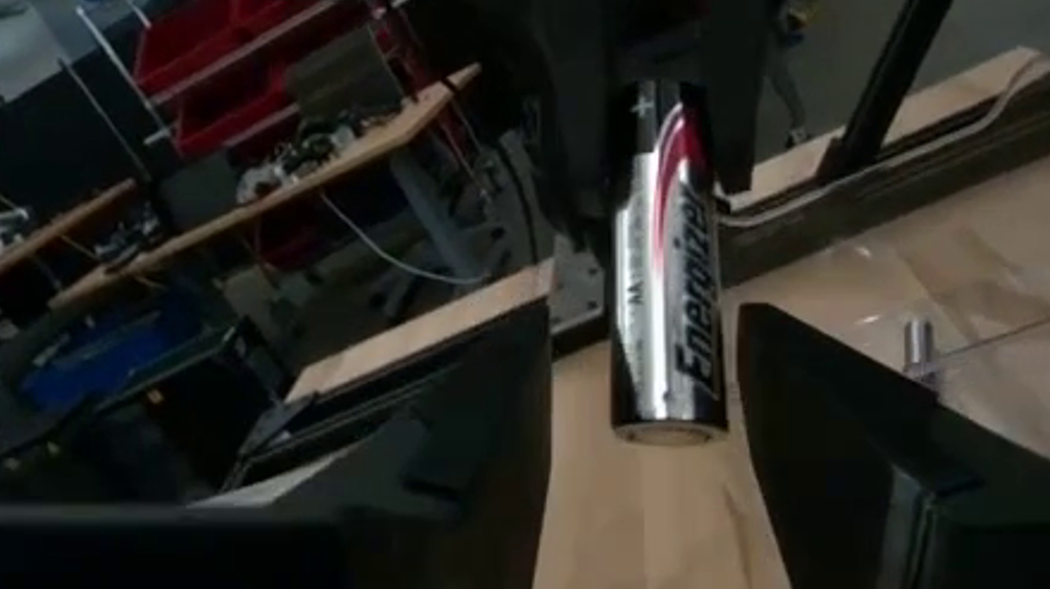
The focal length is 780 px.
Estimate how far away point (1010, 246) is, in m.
0.443
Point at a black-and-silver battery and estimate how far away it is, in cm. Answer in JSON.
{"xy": [666, 330], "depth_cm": 9.5}
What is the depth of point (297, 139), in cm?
267.9
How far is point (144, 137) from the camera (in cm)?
358.8
